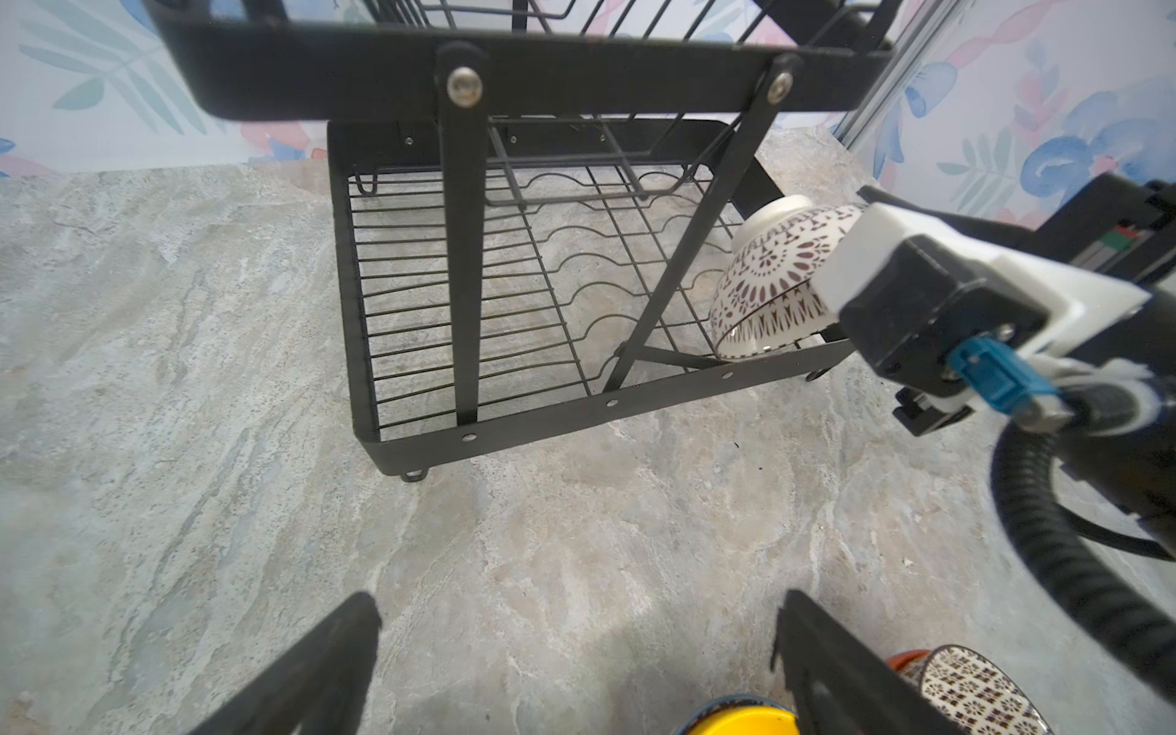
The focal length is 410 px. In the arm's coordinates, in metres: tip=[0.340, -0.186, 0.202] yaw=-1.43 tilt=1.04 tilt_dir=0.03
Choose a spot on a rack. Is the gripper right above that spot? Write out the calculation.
Rack: pixel (479, 182)
Spot straight below the gripper: (517, 642)
Error right in the image ≈ -0.033 m
Error up in the image ≈ 0.100 m
Image right, in the arm's axes = (cos(yaw), sin(yaw)) = (cos(-1.43), sin(-1.43)) = (0.140, -0.990)
Image up, in the arm's axes = (-sin(yaw), cos(yaw)) = (0.990, 0.140)
Move = error right × image right + error up × image up = -0.033 × (0.140, -0.990) + 0.100 × (0.990, 0.140) = (0.094, 0.047) m
Goal = tip + move = (0.340, -0.186) + (0.094, 0.047) = (0.434, -0.139) m
Length of the move = √(0.094² + 0.047²) = 0.105 m
Lined up (within 0.02 m)? 0.105 ≥ 0.02, so no
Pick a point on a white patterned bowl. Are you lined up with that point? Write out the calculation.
White patterned bowl: pixel (781, 269)
Spot straight below the gripper: (517, 642)
Error right in the image ≈ 0.108 m
Error up in the image ≈ 0.143 m
Image right, in the arm's axes = (cos(yaw), sin(yaw)) = (cos(-1.43), sin(-1.43)) = (0.140, -0.990)
Image up, in the arm's axes = (-sin(yaw), cos(yaw)) = (0.990, 0.140)
Move = error right × image right + error up × image up = 0.108 × (0.140, -0.990) + 0.143 × (0.990, 0.140) = (0.157, -0.087) m
Goal = tip + move = (0.340, -0.186) + (0.157, -0.087) = (0.497, -0.273) m
Length of the move = √(0.157² + (-0.087)²) = 0.179 m
Lined up (within 0.02 m)? 0.179 ≥ 0.02, so no
